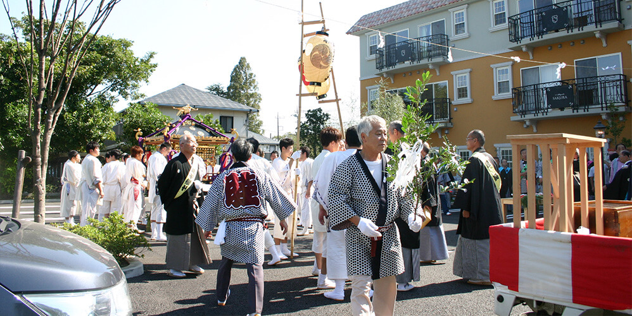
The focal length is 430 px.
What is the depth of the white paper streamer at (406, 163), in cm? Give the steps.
Edge pixels: (421, 140), (401, 191)
Real size ~ 39.8 cm
Apparent size = sqrt((421 - 401)**2 + (191 - 140)**2) = 55 px
Depth = focal length * real size / apparent size = 430 * 39.8 / 55 = 311.2 cm
